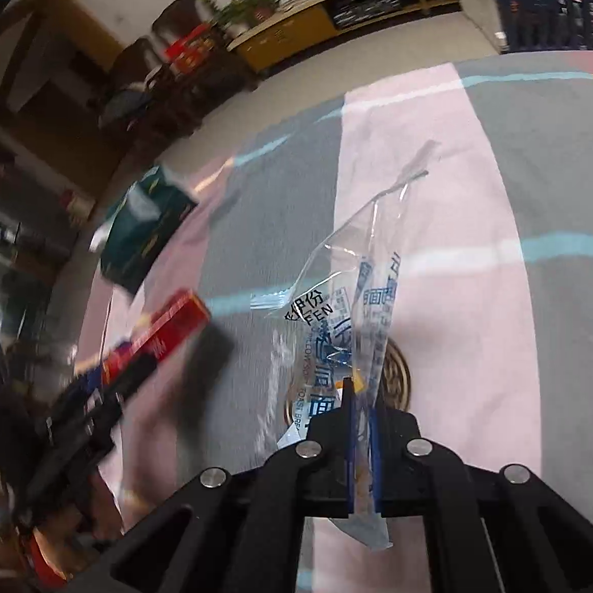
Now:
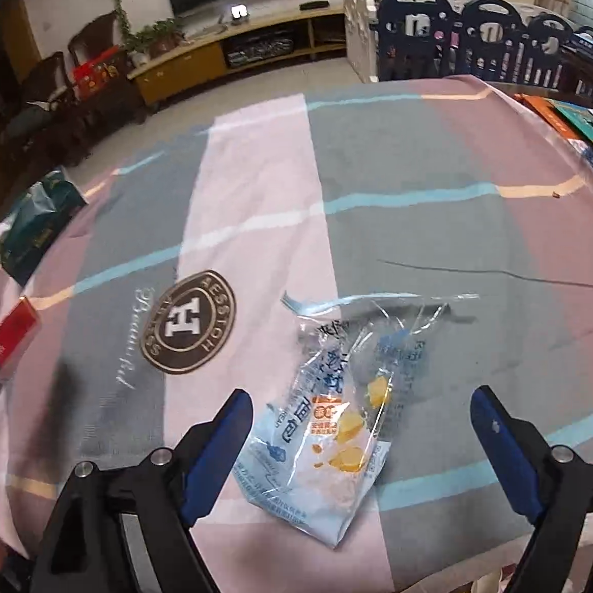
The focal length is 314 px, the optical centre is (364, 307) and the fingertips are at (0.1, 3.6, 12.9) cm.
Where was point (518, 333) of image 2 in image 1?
out of view
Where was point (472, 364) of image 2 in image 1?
out of view
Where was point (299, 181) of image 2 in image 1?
[480, 197]
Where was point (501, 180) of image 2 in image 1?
out of view
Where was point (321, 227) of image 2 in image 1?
[522, 286]
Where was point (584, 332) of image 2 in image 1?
out of view
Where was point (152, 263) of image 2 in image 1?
[294, 297]
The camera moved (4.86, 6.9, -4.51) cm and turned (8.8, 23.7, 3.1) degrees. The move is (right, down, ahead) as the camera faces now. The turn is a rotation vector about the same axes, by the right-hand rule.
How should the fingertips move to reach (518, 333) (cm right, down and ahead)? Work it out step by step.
In image 1: out of view, so can't triangulate
Estimated depth ≈ 18.6 cm
Right of the camera ≈ 10.0 cm
Down from the camera ≈ 1.7 cm
Offset = (right, down, depth) − fingertips = (10.0, 1.7, 18.6) − (0.1, 3.6, 12.9) = (9.9, -1.9, 5.7) cm
Between the fingers? no
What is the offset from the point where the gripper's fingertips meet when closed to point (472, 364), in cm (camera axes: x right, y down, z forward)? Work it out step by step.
In image 1: out of view, so can't triangulate
Estimated depth ≈ 17.9 cm
Right of the camera ≈ 6.5 cm
Down from the camera ≈ 3.4 cm
Offset = (right, down, depth) − fingertips = (6.5, 3.4, 17.9) − (0.1, 3.6, 12.9) = (6.4, -0.2, 5.0) cm
Between the fingers? no
